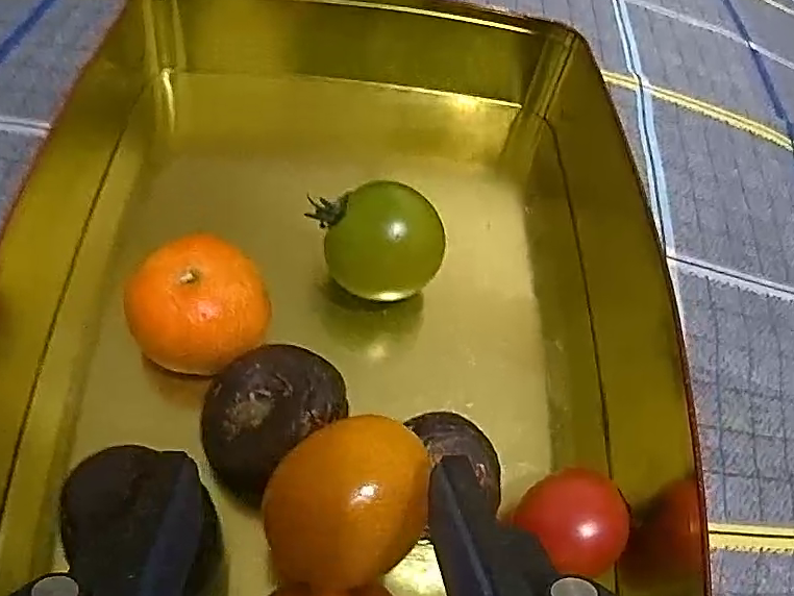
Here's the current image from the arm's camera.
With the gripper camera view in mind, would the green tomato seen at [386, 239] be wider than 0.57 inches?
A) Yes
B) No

A

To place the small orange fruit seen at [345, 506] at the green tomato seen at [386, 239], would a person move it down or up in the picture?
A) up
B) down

A

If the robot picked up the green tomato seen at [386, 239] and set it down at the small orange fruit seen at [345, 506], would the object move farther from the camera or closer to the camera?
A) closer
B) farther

A

